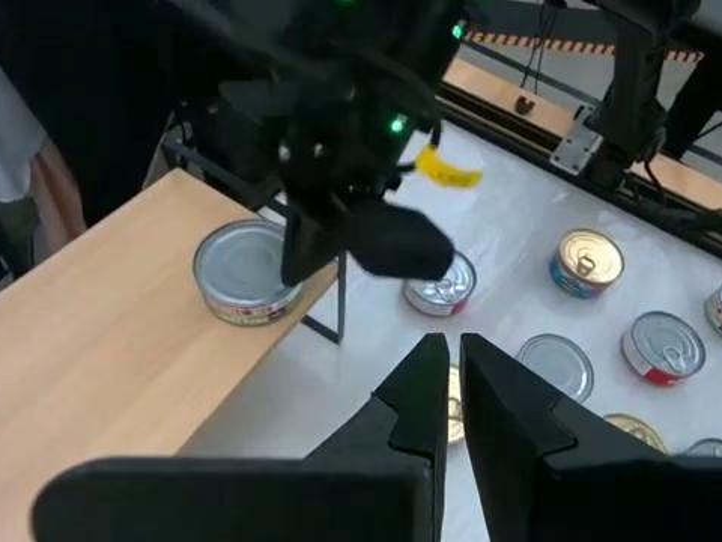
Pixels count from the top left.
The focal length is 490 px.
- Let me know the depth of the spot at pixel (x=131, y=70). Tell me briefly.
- Depth: 1.531 m.
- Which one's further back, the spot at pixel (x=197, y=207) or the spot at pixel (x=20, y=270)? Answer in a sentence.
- The spot at pixel (x=20, y=270) sits farther back.
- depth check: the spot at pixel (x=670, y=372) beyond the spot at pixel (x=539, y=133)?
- no
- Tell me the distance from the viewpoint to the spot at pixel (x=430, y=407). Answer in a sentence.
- It's about 0.070 m away.
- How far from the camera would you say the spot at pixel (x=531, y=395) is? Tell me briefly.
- Approximately 0.072 m.
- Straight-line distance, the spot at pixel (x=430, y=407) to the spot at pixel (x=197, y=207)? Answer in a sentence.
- My estimate is 0.427 m.
